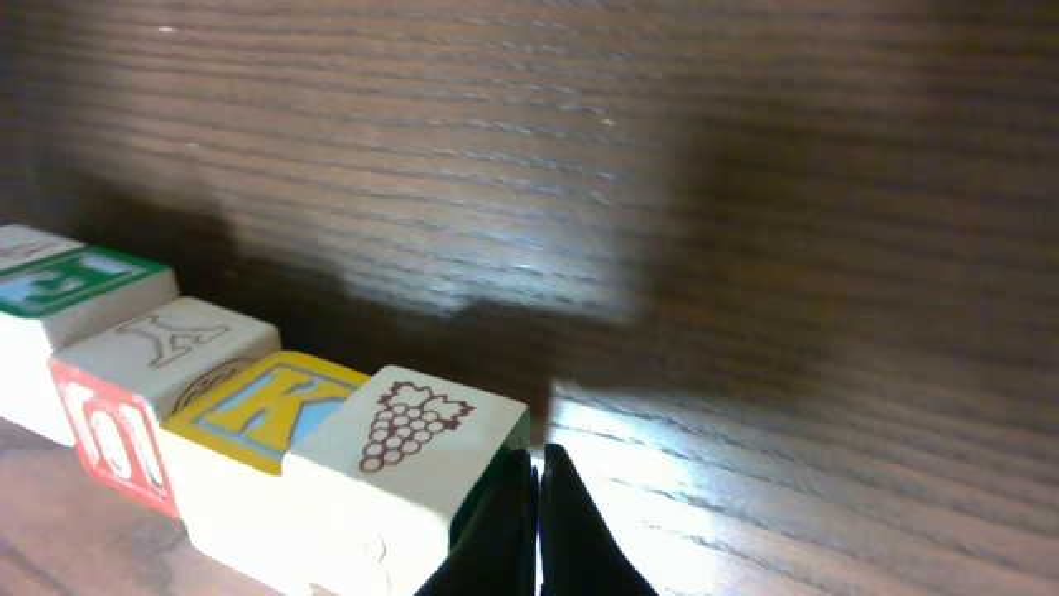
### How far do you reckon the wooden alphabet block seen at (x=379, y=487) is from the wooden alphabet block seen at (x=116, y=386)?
5.8 cm

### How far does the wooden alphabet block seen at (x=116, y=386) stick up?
3.8 cm

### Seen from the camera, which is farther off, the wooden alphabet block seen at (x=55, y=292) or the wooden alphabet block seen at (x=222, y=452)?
the wooden alphabet block seen at (x=55, y=292)

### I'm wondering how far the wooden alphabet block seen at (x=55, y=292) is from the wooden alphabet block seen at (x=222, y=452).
5.9 cm

